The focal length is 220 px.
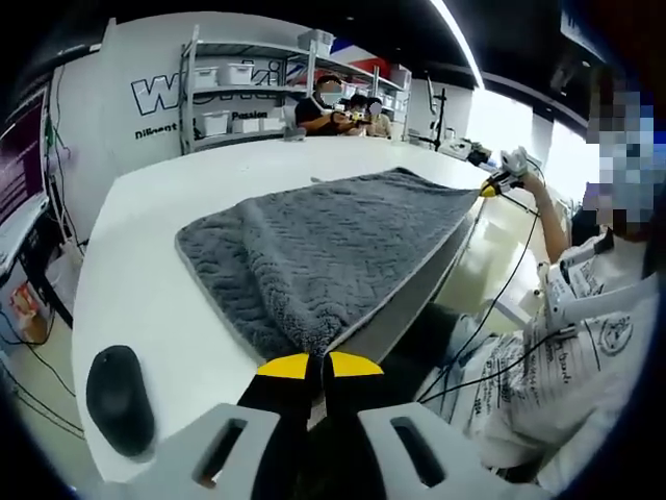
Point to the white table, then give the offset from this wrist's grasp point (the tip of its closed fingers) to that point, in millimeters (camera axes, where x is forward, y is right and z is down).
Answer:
[146,280], offset (88, -230, -13)

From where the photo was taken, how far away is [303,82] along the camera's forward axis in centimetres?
262.0

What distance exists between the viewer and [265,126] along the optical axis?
7.244 feet

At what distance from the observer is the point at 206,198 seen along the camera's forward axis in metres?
0.419

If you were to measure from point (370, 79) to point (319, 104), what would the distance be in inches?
113.42

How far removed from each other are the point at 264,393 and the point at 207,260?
212 millimetres

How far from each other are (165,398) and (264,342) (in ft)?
0.349

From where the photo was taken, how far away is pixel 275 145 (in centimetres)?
103.7

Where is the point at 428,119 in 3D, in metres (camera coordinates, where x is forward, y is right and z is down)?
(4.504, 2.664, -3.438)

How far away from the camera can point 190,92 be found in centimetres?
131.6

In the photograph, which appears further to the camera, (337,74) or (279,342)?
(337,74)

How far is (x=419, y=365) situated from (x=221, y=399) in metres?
0.391

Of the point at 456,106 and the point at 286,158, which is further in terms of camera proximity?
the point at 456,106

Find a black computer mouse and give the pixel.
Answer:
(120, 398)

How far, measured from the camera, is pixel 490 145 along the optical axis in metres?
3.770

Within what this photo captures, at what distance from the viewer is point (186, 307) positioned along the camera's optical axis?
194 mm

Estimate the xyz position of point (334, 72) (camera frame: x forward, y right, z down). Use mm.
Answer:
(2930, 156, -3165)

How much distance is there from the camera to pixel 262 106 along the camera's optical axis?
2.502m

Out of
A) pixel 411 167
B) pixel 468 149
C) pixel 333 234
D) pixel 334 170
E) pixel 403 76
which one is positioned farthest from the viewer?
pixel 403 76
